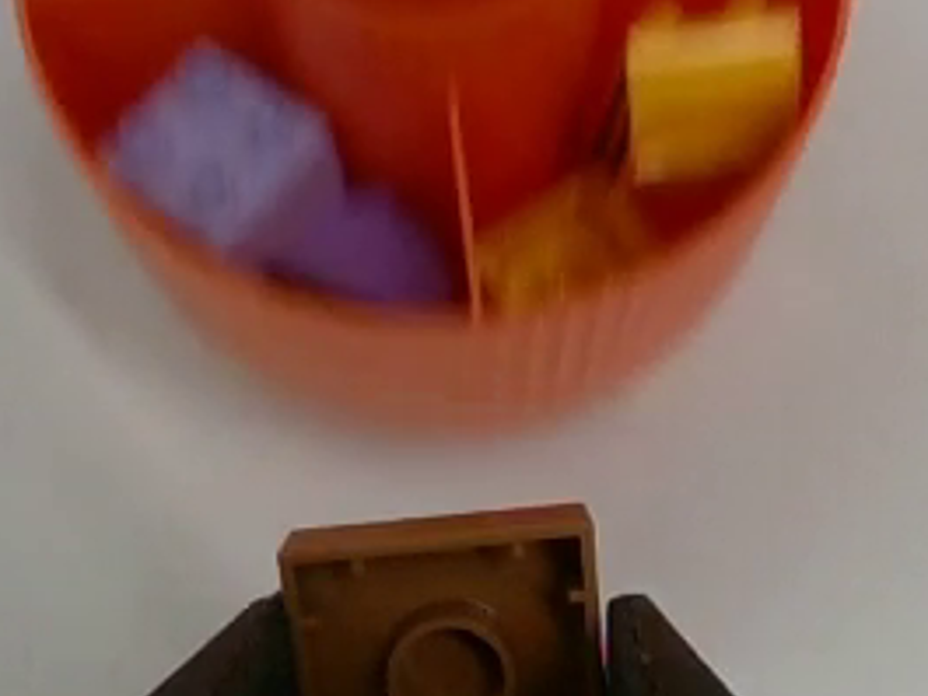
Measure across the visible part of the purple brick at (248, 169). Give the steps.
True size ~ 3.9 cm
Edge pixels: (141, 98), (316, 214)
Size in pixels = sqrt((316 - 141)**2 + (214 - 98)**2) = 210 px
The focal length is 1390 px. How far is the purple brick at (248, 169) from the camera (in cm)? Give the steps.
Distance = focal length * true size / size in pixels = 1390 * 3.9 / 210 = 25.8 cm
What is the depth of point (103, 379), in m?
0.320
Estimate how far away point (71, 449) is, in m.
0.315
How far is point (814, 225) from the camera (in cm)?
33.3
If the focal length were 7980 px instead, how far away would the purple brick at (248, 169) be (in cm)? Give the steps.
Distance = focal length * true size / size in pixels = 7980 * 3.9 / 210 = 148.2 cm
